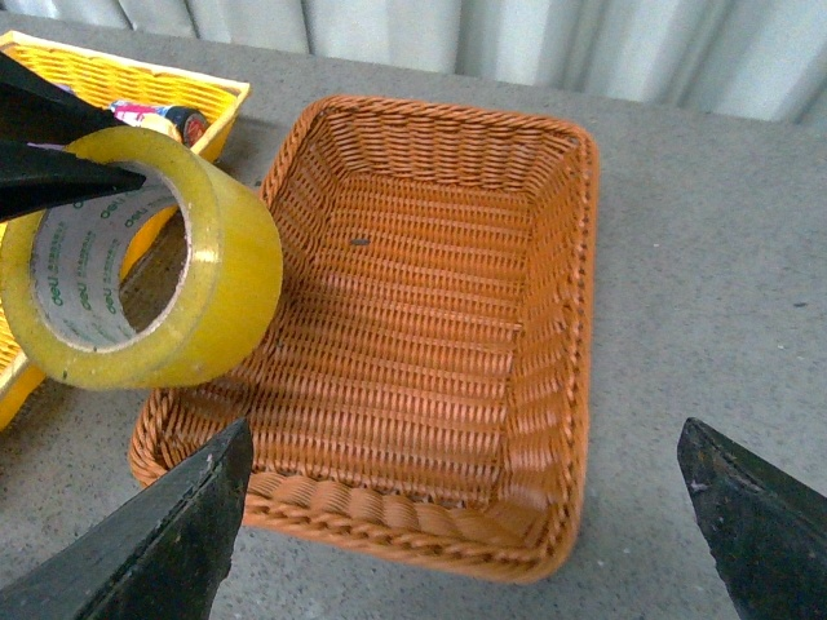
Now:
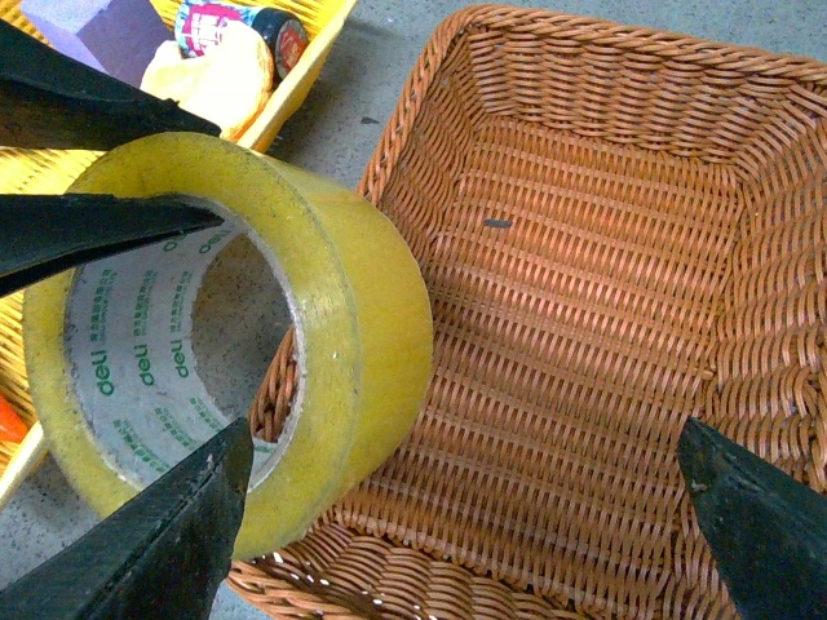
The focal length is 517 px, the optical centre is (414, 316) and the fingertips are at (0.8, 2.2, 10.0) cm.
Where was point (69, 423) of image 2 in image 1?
[31, 317]
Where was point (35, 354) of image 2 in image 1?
[8, 277]
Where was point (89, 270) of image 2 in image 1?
[51, 218]
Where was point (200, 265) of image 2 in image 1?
[125, 237]
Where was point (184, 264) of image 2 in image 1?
[114, 232]
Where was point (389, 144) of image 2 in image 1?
[269, 185]
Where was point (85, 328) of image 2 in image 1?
[45, 260]
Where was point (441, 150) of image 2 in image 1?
[312, 194]
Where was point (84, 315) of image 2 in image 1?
[44, 251]
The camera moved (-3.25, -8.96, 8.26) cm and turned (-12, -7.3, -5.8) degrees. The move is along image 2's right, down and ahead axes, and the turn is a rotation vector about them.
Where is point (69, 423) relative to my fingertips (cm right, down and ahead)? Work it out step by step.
Match in image 1: (31, 317)
Lens distortion: small
With the camera's turn undone = (31, 317) rotated by (12, 7.3, 5.8) degrees = (123, 178)
Shift in y = 178 − 423 = -245 px
Pixels from centre = 178 − 316 = -138 px
Depth = (focal length × move down − pixels from centre × move ahead) ÷ shift = (517 × (-8.96) − (-138) × 8.26) ÷ (-245) = (-4632.32 − (-1139.88)) ÷ (-245) = -3492.44 ÷ (-245) = 14.3 cm
Right of the camera = (x − centre x) × depth ÷ focal length = (69 − 414) × 14.3 ÷ 517 = -9.5 cm
Down from the camera = (y − centre y) × depth ÷ focal length = (423 − 316) × 14.3 ÷ 517 = 3.0 cm
From the fingertips = (right, down, depth) − fingertips = (-9.5, 3.0, 14.3) − (0.8, 2.2, 10.0) = (-10.3, 0.8, 4.3) cm
Between the fingers? no
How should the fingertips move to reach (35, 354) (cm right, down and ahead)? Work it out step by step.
Match in image 1: (8, 277)
Lens distortion: small
With the camera's turn undone = (8, 277) rotated by (12, 7.3, 5.8) degrees = (101, 136)
Shift in y = 136 − 354 = -218 px
Pixels from centre = 136 − 316 = -180 px
Depth = (focal length × move down − pixels from centre × move ahead) ÷ shift = (517 × (-8.96) − (-180) × 8.26) ÷ (-218) = (-4632.32 − (-1486.8)) ÷ (-218) = -3145.52 ÷ (-218) = 14.4 cm
Right of the camera = (x − centre x) × depth ÷ focal length = (35 − 414) × 14.4 ÷ 517 = -10.6 cm
Down from the camera = (y − centre y) × depth ÷ focal length = (354 − 316) × 14.4 ÷ 517 = 1.1 cm
From the fingertips = (right, down, depth) − fingertips = (-10.6, 1.1, 14.4) − (0.8, 2.2, 10.0) = (-11.4, -1.1, 4.4) cm
Between the fingers? no
